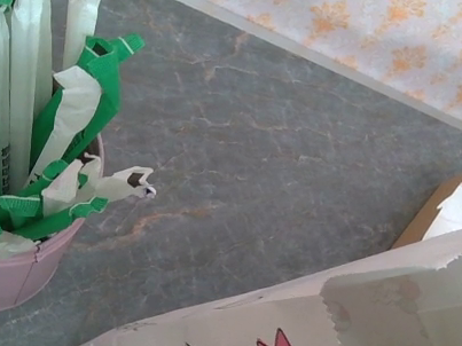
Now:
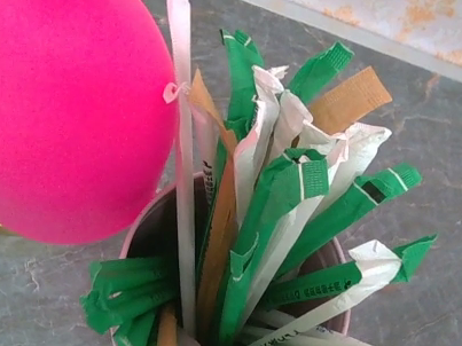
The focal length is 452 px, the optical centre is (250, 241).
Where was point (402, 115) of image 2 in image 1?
[213, 64]
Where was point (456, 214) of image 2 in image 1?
[263, 152]
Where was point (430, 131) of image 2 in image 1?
[239, 80]
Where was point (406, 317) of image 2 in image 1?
[215, 238]
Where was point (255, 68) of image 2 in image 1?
out of view
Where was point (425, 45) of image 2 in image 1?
[236, 7]
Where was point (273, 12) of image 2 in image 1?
out of view
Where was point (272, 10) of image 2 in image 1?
out of view
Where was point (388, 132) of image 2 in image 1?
out of view
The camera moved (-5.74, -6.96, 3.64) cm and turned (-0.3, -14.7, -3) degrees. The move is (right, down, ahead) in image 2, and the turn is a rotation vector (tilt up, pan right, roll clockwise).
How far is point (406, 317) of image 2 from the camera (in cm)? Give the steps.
Match in image 1: (215, 238)
Lens distortion: small
Without the rotation = (215, 238) rotated by (0.3, 14.7, 3) degrees = (332, 237)
Parallax in y = 237 - 317 = -80 px
Pixels from centre = 237 - 241 = -4 px
Depth = (focal length * move down - pixels from centre * move ahead) / parallax = (452 * (-6.96) - (-4) * 3.64) / (-80) = (-3145.92 - (-14.56)) / (-80) = -3131.36 / (-80) = 39.1 cm
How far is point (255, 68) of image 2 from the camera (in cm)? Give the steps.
Match in image 1: out of view, so can't triangulate
Depth: about 14.7 cm
